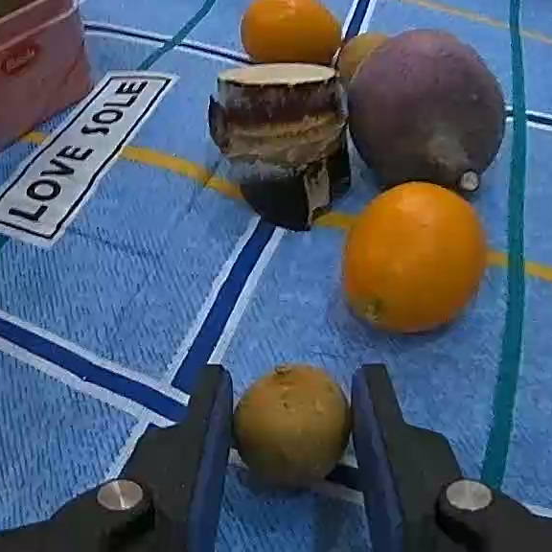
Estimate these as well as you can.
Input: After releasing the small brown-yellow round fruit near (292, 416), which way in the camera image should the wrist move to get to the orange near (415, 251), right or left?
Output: Right.
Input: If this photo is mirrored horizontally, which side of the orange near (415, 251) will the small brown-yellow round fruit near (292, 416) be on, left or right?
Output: Right.
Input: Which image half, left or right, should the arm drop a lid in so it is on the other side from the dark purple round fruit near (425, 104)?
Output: Left.
